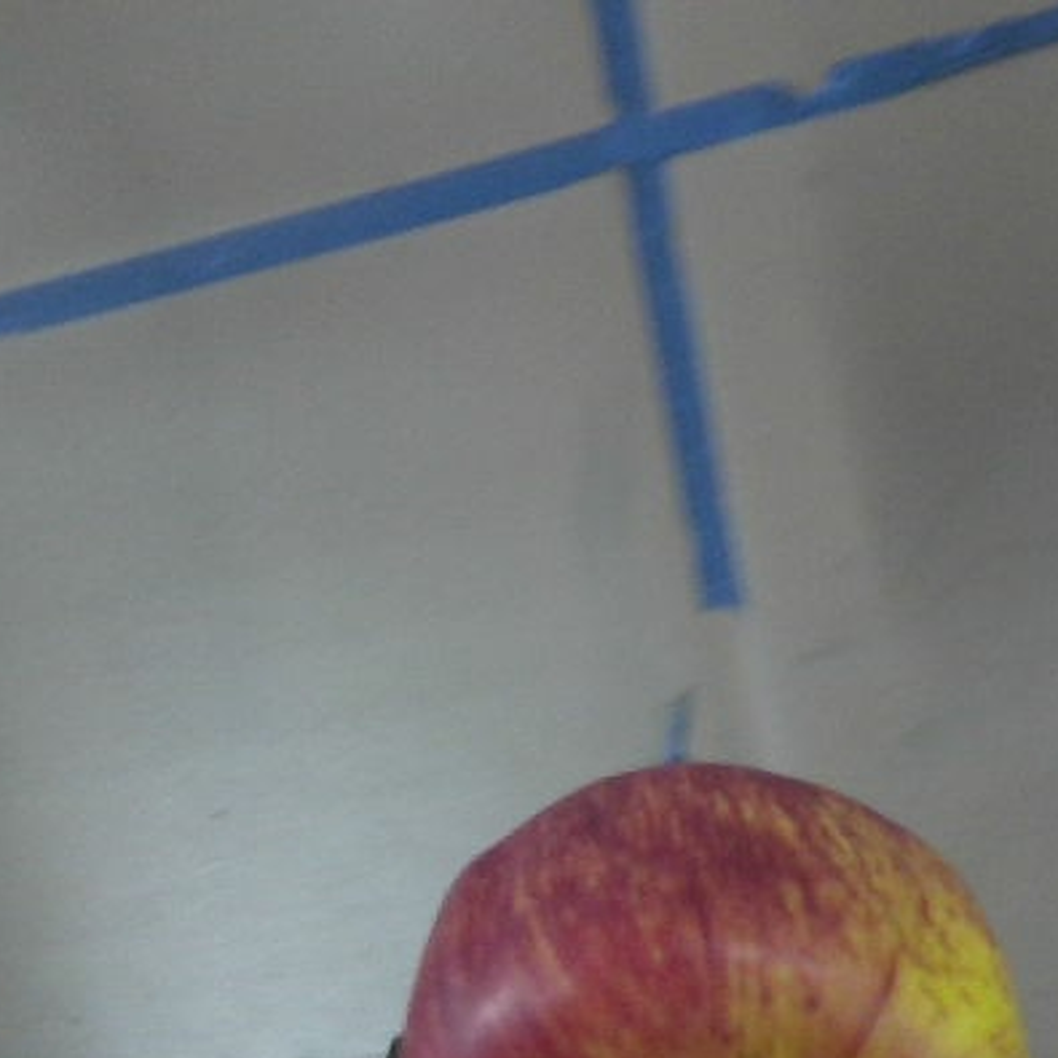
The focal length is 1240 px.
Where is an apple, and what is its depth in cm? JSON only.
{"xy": [716, 1051], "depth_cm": 11.2}
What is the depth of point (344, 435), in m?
0.29
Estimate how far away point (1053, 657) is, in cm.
28.4
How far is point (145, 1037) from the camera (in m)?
0.32
